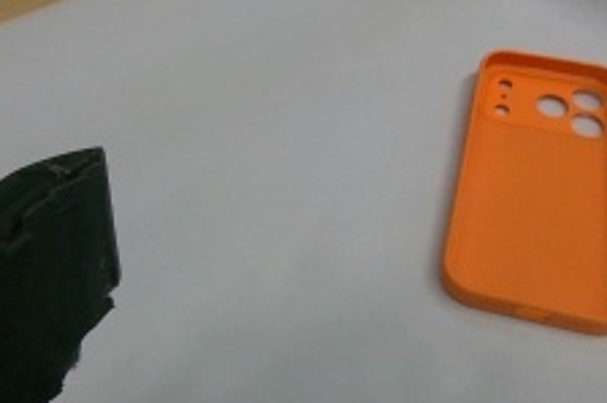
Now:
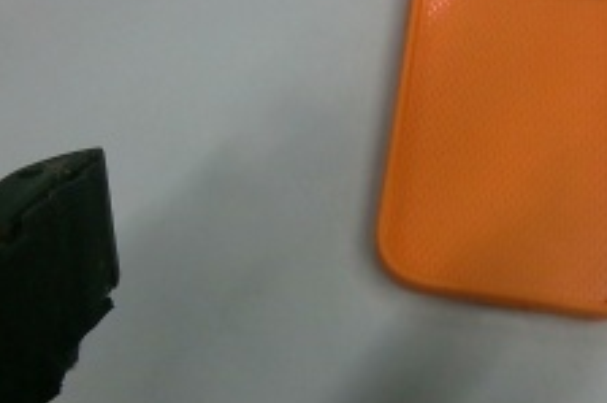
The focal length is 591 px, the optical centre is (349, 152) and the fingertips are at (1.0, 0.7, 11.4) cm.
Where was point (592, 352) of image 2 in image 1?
[593, 358]
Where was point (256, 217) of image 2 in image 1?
[350, 250]
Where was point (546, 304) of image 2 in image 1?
[563, 314]
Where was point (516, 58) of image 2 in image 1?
[538, 169]
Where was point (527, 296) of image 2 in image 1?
[550, 306]
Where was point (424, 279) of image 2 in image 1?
[475, 289]
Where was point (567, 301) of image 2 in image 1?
[576, 312]
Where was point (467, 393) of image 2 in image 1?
[500, 383]
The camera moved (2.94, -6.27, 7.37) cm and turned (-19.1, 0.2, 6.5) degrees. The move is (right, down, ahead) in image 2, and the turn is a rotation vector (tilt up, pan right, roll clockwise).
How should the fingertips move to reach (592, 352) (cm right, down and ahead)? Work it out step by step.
Same point in image 1: (593, 358)
Lens distortion: small
Without the rotation = (593, 358) rotated by (19.1, -0.2, -6.5) degrees = (589, 127)
Disparity in y = 127 − 352 = -225 px
Pixels from centre = 127 − 152 = -25 px
Depth = (focal length × move down − pixels from centre × move ahead) ÷ disparity = (591 × (-6.27) − (-25) × 7.37) ÷ (-225) = (-3705.57 − (-184.25)) ÷ (-225) = -3521.32 ÷ (-225) = 15.7 cm
Right of the camera = (x − centre x) × depth ÷ focal length = (592 − 349) × 15.7 ÷ 591 = 6.5 cm
Down from the camera = (y − centre y) × depth ÷ focal length = (352 − 152) × 15.7 ÷ 591 = 5.3 cm
From the fingertips = (right, down, depth) − fingertips = (6.5, 5.3, 15.7) − (1.0, 0.7, 11.4) = (5.5, 4.6, 4.3) cm
Would the fingertips close on that exact spot? no
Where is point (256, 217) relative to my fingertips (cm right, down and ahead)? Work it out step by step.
Same point in image 1: (350, 250)
Lens distortion: small
Without the rotation = (350, 250) rotated by (19.1, -0.2, -6.5) degrees = (348, 51)
Disparity in y = 51 − 217 = -166 px
Pixels from centre = 51 − 152 = -101 px
Depth = (focal length × move down − pixels from centre × move ahead) ÷ disparity = (591 × (-6.27) − (-101) × 7.37) ÷ (-166) = (-3705.57 − (-744.37)) ÷ (-166) = -2961.2 ÷ (-166) = 17.8 cm
Right of the camera = (x − centre x) × depth ÷ focal length = (256 − 349) × 17.8 ÷ 591 = -2.8 cm
Down from the camera = (y − centre y) × depth ÷ focal length = (217 − 152) × 17.8 ÷ 591 = 2.0 cm
From the fingertips = (right, down, depth) − fingertips = (-2.8, 2.0, 17.8) − (1.0, 0.7, 11.4) = (-3.8, 1.3, 6.4) cm
Would the fingertips close on that exact spot? no
